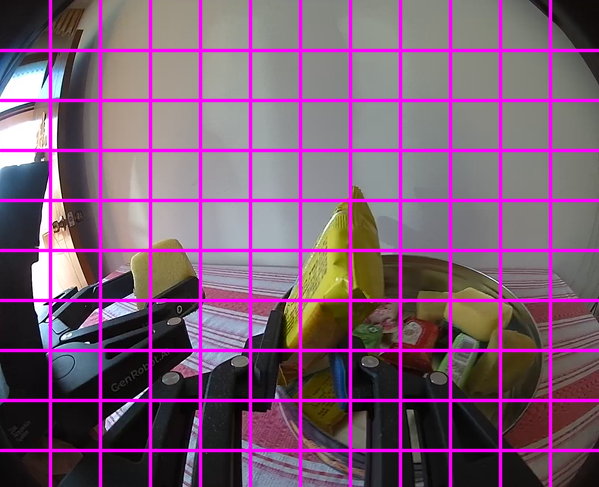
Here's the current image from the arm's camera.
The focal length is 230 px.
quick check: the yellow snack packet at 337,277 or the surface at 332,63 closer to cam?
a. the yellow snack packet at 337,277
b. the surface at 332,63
a.
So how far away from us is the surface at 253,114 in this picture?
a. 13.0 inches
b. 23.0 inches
a.
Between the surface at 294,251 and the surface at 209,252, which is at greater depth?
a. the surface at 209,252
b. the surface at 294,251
a.
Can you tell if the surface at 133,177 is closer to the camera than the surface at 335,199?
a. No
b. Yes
a.
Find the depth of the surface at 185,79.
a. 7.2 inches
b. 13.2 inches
b.
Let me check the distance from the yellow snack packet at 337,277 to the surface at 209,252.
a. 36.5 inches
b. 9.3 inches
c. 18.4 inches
c.
